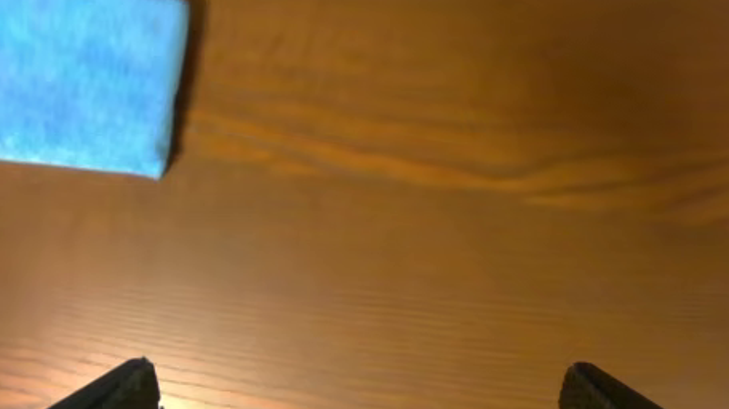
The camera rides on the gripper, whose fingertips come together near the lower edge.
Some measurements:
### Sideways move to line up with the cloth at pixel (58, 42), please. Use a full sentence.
To line the gripper up with the cloth, it needs to move 0.196 m left.

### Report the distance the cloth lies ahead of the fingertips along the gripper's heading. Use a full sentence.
Moving straight along its axis, the tool tip reaches the level of the cloth after 0.282 m.

